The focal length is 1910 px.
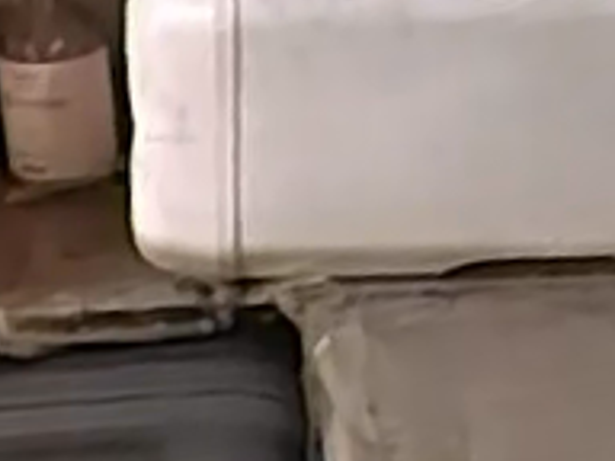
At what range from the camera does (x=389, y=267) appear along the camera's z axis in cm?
74.1

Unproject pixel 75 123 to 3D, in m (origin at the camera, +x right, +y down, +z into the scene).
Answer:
(-0.104, -0.048, 0.849)

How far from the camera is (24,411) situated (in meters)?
0.710

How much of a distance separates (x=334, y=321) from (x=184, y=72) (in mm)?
112

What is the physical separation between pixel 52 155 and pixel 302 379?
21.8 centimetres

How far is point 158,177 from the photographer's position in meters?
0.715

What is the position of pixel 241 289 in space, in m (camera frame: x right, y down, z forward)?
(-0.025, 0.023, 0.741)

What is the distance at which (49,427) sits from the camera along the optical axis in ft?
2.277

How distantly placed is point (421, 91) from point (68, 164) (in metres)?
0.207

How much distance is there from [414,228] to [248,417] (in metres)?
0.102

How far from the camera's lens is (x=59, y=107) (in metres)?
0.845

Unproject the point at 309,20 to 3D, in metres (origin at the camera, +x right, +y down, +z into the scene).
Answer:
(0.000, -0.077, 0.709)

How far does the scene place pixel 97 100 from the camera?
84.3 centimetres

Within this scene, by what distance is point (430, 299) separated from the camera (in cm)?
73.8

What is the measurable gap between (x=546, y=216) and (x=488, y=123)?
1.68 inches

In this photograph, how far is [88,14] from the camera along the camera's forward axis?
889 millimetres

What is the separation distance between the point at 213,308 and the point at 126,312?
0.034 m

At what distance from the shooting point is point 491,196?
0.733 metres
